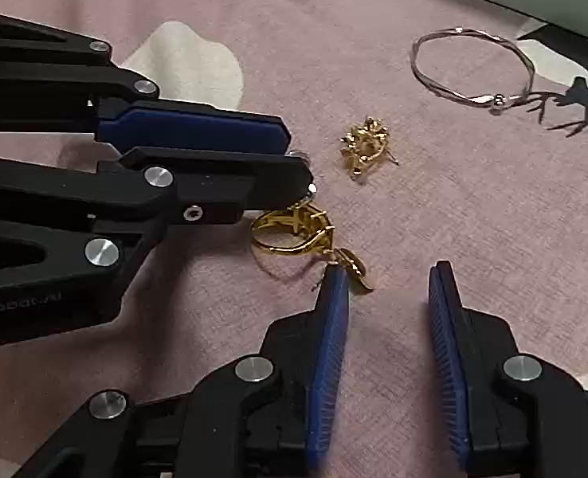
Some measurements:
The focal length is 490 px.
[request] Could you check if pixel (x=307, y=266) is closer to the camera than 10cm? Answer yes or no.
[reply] No.
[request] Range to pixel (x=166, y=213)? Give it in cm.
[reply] Roughly 11.1cm.
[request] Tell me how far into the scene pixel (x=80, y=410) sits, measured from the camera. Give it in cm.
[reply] Roughly 7.7cm.
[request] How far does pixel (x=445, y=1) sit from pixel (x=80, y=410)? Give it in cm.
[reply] Roughly 22.6cm.
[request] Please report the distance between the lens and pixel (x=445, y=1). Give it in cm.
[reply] Roughly 20.9cm.
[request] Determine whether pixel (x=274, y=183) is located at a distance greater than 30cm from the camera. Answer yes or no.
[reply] No.
